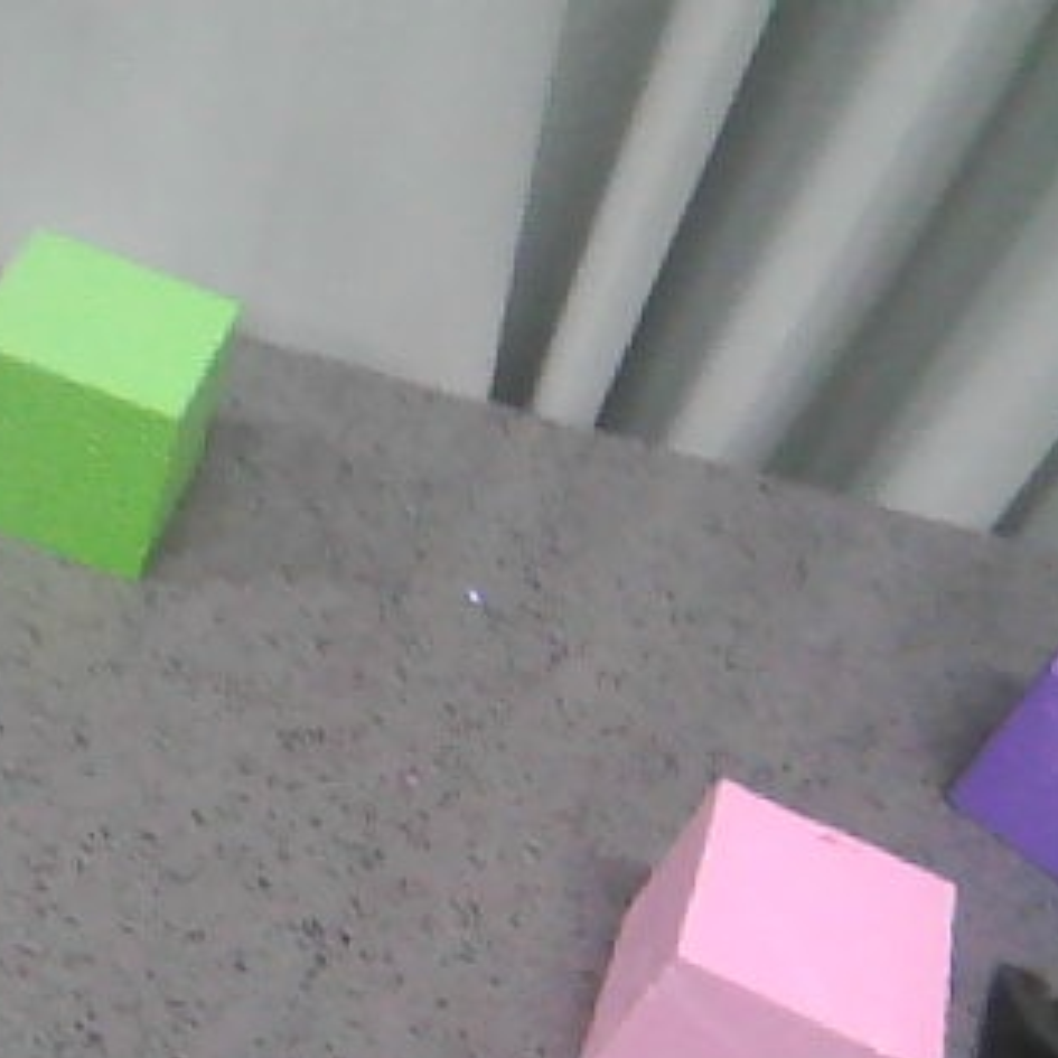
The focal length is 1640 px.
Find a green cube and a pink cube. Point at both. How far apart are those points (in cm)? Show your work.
Green cube: at (85, 361), depth ≈ 42.4 cm
Pink cube: at (774, 1005), depth ≈ 35.0 cm
Gap in the image plane ≈ 22.3 cm
Depth gap = 42.4 - 35.0 = 7.4 cm
Distance = √(gap in the image plane² + depth gap²) = √(22.3² + 7.4²) = 23.5 cm
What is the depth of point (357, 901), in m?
0.410
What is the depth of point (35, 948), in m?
0.372
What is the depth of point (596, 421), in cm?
63.5
